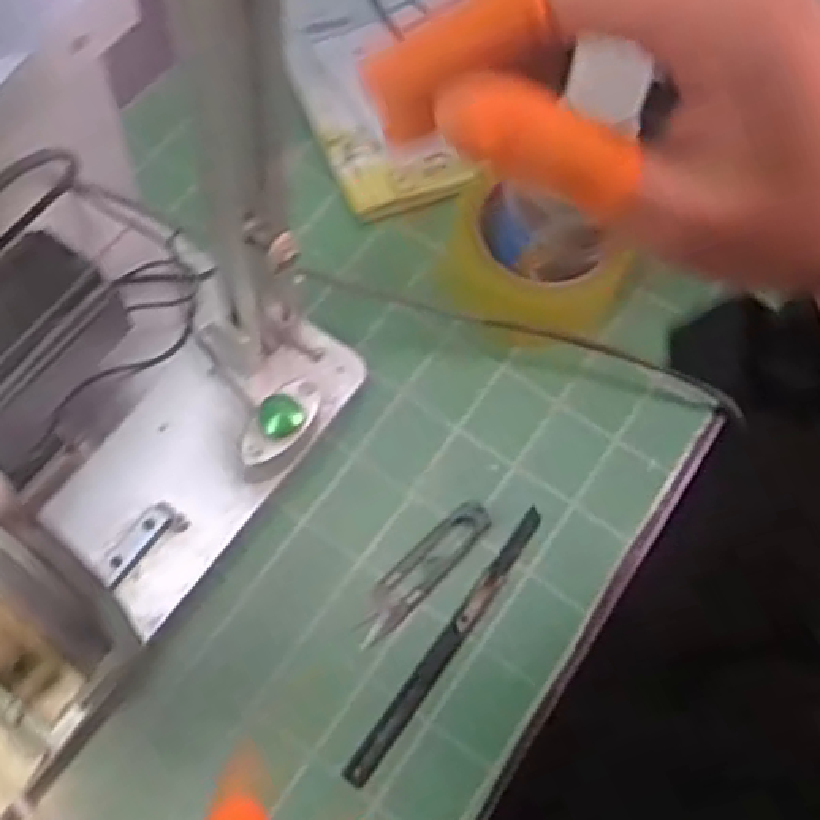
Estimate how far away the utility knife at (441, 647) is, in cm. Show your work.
Opposite edges: (539, 515), (350, 782)
Real size across the line of sight: about 17.0 cm
Size in pixels = sqrt((539 - 350)^2 + (782 - 515)^2) = 327 px
Focal length: about 1010 px
Depth = focal length * real size / size in pixels = 1010 * 17.0 / 327 = 52.5 cm
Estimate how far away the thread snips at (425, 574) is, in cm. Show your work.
Opposite edges: (362, 643), (490, 515)
Real size across the line of sight: about 9.7 cm
Size in pixels = sqrt((490 - 362)^2 + (643 - 515)^2) = 181 px
Depth = focal length * real size / size in pixels = 1010 * 9.7 / 181 = 54.1 cm
